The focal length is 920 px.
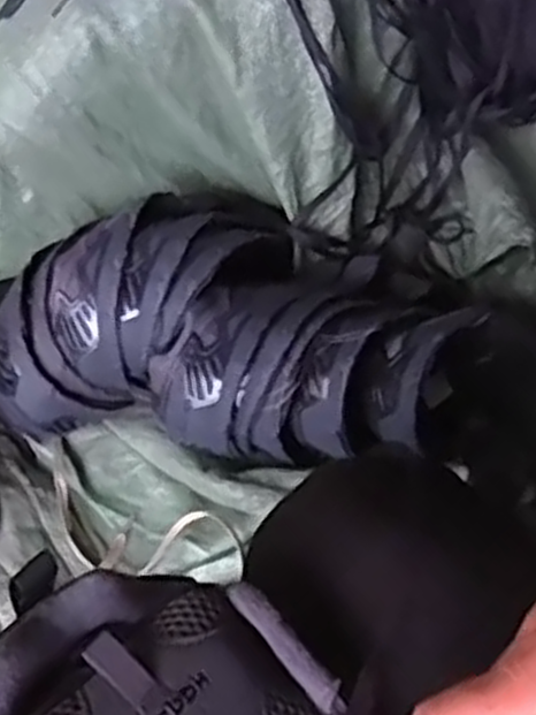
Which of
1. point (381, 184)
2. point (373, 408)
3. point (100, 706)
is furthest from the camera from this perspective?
point (381, 184)

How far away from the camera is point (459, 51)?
842 millimetres

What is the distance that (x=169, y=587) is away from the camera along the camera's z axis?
37.4 cm

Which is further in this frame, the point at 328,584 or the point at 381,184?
the point at 381,184

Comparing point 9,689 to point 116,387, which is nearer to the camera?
point 9,689

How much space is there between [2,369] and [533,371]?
456 millimetres

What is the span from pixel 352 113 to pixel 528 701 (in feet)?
2.15

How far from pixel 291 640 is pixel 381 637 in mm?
39

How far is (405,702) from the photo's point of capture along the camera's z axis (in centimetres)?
32.3

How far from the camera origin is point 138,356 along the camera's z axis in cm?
77.4

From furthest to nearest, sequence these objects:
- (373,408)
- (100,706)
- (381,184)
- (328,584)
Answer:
(381,184)
(373,408)
(328,584)
(100,706)

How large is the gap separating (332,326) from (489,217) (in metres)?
0.23

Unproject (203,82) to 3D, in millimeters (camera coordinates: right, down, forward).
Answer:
(-58, -246, 801)

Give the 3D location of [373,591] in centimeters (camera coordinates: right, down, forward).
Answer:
(3.9, 8.5, 34.6)

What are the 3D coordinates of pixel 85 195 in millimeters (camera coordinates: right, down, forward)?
(-179, -159, 882)

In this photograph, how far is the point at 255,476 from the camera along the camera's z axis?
779mm

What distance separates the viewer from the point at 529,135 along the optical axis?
3.347ft

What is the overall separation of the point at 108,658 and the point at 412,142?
0.73m

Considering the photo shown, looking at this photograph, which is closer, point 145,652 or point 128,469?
point 145,652

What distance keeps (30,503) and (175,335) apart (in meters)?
0.20

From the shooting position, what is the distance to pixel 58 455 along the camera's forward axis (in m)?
0.83

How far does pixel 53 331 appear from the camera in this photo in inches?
30.28

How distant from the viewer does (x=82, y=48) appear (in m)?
0.78
